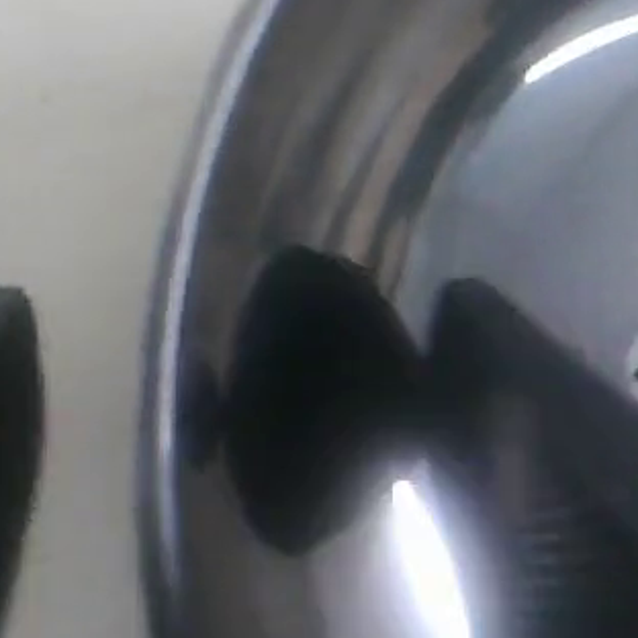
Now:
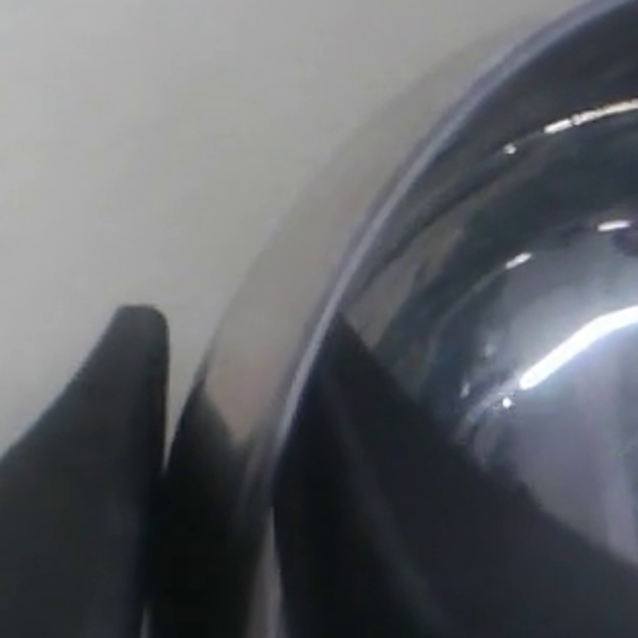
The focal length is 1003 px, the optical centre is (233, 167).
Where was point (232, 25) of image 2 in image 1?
out of view
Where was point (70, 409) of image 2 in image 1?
on the gripper
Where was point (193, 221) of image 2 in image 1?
out of view
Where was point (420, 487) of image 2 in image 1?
on the gripper
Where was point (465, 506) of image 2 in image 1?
on the gripper
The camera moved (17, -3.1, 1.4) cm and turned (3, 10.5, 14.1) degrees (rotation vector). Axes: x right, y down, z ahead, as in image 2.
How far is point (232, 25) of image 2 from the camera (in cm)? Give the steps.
Match in image 1: out of view, so can't triangulate
Depth ≈ 19.0 cm
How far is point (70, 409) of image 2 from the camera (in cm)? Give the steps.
Match in image 1: it moves with the camera, so can't triangulate
Depth ≈ 9.3 cm
